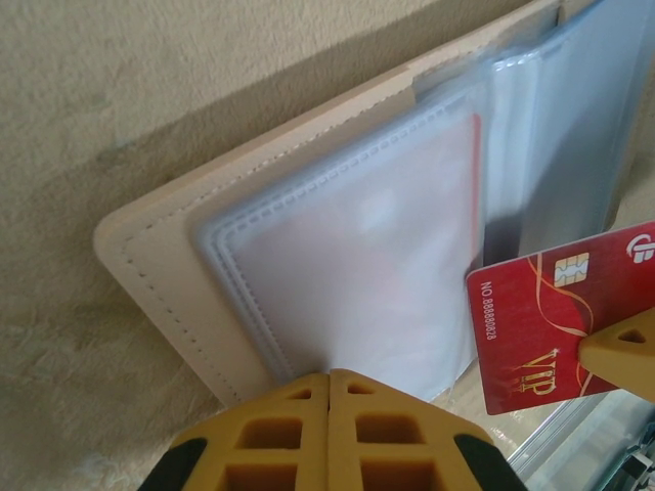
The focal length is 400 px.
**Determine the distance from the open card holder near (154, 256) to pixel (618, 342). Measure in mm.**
The distance is about 130 millimeters.

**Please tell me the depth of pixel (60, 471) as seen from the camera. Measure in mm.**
About 76 millimeters.

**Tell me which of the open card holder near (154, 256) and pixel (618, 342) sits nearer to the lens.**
The closer one is the open card holder near (154, 256).

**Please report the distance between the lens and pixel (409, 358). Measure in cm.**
Approximately 11.6 centimeters.

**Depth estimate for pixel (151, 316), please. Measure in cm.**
It's about 6.7 centimeters away.

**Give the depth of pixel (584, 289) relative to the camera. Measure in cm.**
Depth: 11.3 centimeters.

